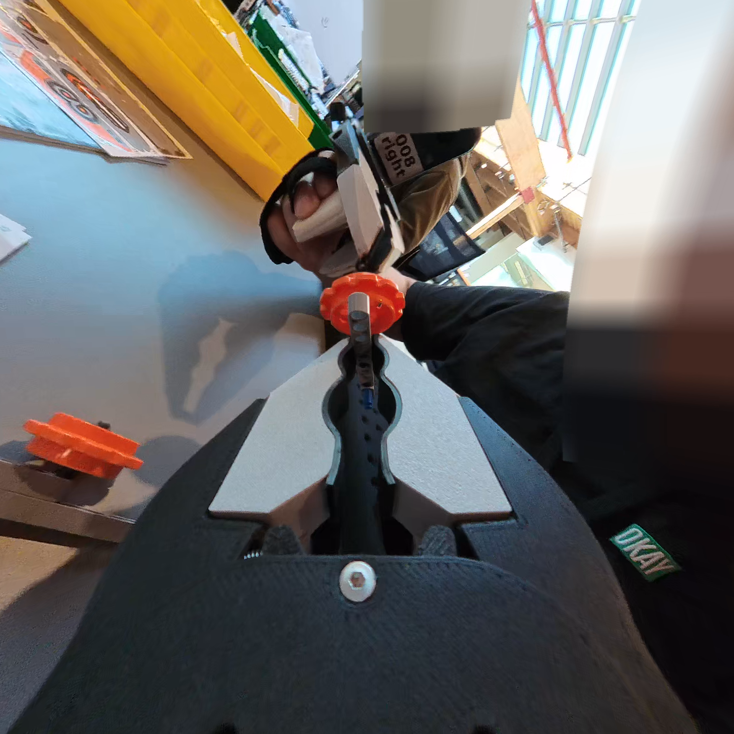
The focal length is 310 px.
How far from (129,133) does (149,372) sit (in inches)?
9.77

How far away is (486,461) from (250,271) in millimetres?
316

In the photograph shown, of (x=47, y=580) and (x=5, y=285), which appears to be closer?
(x=47, y=580)

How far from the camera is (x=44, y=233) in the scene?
6.75 inches

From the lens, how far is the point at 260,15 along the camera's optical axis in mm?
1166

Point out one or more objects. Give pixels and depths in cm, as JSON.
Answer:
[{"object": "thin grey holed beam", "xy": [358, 317], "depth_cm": 11.9}, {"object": "grey table", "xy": [99, 246], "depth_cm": 19.5}, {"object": "orange gear", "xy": [337, 306], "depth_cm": 13.7}]

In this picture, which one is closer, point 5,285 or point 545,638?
point 545,638

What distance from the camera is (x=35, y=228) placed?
0.169 m

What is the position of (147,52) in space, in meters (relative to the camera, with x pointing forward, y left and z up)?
(0.331, 0.236, 0.337)

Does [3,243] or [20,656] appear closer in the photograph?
[20,656]

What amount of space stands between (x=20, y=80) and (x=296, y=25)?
148.98 inches

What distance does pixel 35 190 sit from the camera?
18.0cm

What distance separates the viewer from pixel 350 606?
47 millimetres

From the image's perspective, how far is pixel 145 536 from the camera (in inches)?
2.37

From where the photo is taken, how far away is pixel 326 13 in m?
2.699

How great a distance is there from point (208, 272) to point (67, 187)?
95 mm

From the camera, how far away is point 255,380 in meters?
0.243

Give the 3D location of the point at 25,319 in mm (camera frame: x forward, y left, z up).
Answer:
(143, 159, 22)
